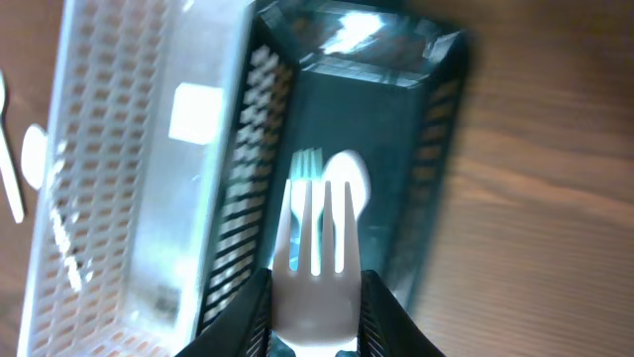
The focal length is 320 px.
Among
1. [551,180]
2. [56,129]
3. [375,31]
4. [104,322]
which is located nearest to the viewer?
[375,31]

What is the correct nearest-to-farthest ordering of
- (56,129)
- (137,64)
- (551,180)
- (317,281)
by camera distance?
(317,281) → (56,129) → (551,180) → (137,64)

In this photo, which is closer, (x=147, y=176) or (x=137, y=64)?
(x=137, y=64)

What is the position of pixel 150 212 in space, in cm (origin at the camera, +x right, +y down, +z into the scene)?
(-15.2, 3.3, 29.7)

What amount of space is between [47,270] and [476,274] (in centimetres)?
31.2

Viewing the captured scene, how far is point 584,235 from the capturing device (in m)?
0.23

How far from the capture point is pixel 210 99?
0.28 metres

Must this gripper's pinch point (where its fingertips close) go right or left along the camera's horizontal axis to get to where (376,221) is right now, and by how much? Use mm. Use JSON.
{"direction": "right", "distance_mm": 49}

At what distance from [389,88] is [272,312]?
0.658 feet

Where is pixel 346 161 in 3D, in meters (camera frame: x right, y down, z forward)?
(0.025, -0.012, 0.252)

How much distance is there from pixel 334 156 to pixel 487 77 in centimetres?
12.8

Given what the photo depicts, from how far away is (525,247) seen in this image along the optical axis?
0.24m

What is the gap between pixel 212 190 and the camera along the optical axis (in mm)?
181

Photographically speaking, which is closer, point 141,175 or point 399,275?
point 399,275

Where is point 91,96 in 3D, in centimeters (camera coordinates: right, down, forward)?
(-15.6, -5.6, 22.4)

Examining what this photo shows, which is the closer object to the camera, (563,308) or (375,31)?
(375,31)

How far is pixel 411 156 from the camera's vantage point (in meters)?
0.24

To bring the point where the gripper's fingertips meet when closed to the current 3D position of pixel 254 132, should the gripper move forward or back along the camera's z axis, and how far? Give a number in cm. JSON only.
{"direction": "forward", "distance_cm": 11.5}

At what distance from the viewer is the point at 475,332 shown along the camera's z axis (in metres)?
0.25

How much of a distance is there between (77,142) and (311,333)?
22.3 cm

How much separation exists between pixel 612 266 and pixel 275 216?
0.25m

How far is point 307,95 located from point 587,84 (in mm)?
201

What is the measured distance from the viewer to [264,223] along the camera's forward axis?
0.865ft

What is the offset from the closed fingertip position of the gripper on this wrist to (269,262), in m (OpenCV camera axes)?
(-0.037, 0.036, 0.174)

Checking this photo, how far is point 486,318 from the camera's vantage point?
245 millimetres

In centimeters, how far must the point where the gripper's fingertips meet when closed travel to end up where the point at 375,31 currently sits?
14.9

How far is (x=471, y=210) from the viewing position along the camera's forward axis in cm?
24.4
